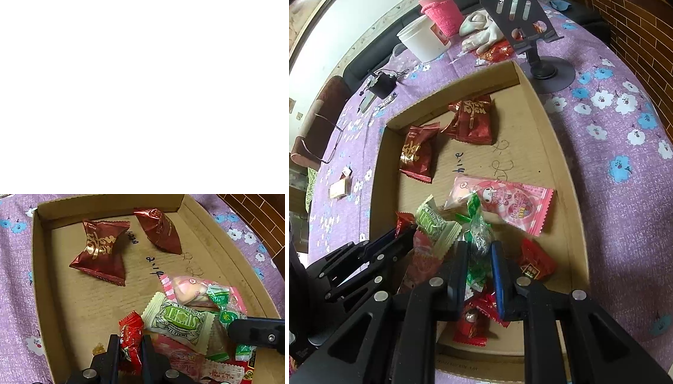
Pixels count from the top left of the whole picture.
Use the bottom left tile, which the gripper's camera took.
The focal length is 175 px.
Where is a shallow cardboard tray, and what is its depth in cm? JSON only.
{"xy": [37, 269], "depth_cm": 13.1}
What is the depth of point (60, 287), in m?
0.156
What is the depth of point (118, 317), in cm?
15.1
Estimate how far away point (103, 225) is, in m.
0.172
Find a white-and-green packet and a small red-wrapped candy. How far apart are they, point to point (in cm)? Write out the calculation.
White-and-green packet: pixel (176, 323), depth ≈ 12.1 cm
Small red-wrapped candy: pixel (131, 339), depth ≈ 11.1 cm
Offset across the image ≈ 3.4 cm
Depth offset = 12.1 - 11.1 = 1.0 cm
Straight-line distance = sqrt(offset across the image^2 + depth offset^2) = sqrt(3.4^2 + 1.0^2) = 3.5 cm
